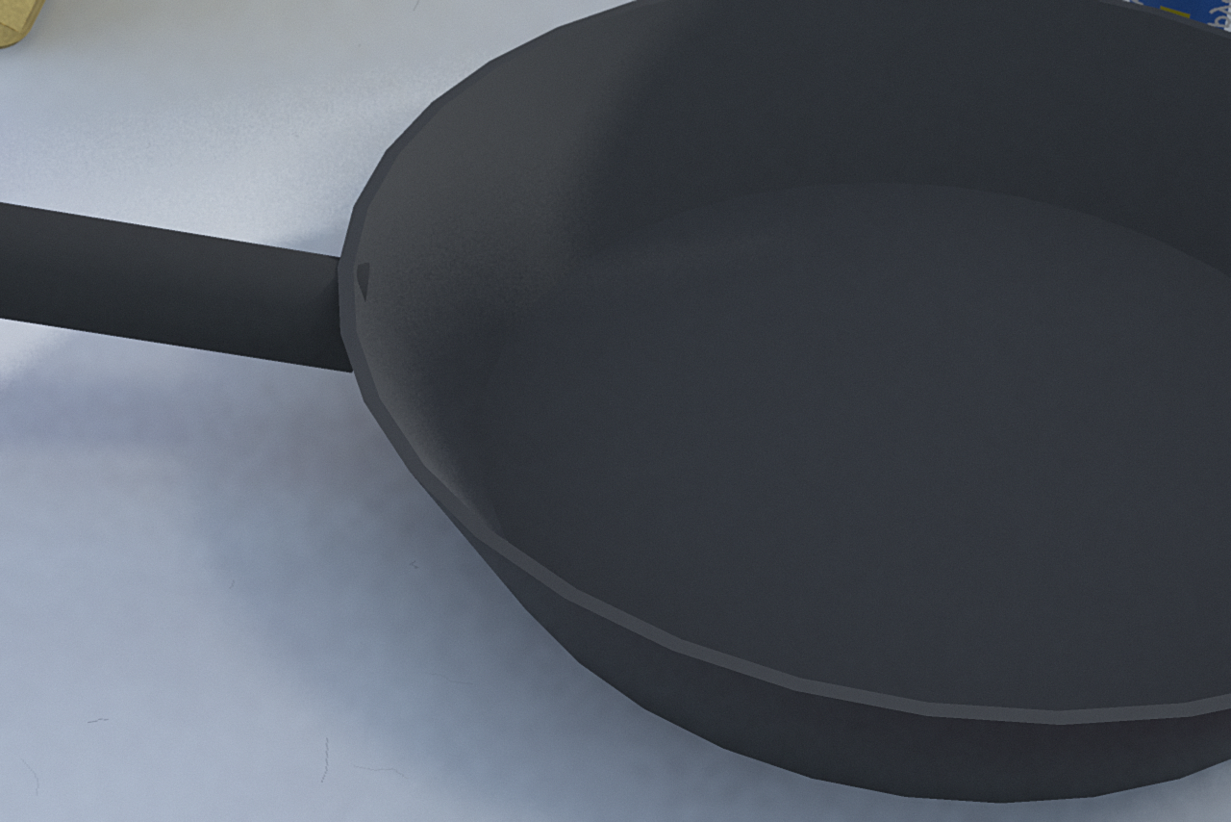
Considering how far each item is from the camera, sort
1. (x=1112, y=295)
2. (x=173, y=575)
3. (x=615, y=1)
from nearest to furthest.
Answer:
1. (x=173, y=575)
2. (x=1112, y=295)
3. (x=615, y=1)

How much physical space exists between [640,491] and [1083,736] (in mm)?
123

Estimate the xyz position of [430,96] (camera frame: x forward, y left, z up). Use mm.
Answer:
(603, 46, 78)

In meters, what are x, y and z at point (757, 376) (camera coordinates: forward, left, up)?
(0.513, -0.030, 0.007)

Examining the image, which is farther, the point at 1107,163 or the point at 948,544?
the point at 1107,163

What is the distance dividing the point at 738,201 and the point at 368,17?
0.126 meters

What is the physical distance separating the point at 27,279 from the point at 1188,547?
0.228m

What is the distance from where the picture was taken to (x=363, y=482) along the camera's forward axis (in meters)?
0.489

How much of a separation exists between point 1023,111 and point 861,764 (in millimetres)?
206

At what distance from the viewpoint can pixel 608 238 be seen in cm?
54.8

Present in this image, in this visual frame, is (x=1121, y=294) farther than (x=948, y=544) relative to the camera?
Yes

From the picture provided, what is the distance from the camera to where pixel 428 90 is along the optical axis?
0.605 m

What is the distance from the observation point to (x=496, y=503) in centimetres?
48.0

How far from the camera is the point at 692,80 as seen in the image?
1.829ft

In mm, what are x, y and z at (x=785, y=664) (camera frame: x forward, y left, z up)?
(447, -31, -46)

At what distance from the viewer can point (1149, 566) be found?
47.1 centimetres

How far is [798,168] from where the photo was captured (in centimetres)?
56.9

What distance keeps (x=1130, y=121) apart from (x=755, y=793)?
209 millimetres

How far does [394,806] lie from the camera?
16.67 inches

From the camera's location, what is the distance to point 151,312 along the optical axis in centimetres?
46.2

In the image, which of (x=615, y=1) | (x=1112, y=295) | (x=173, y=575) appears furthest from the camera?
(x=615, y=1)

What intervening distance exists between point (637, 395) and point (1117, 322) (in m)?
0.109
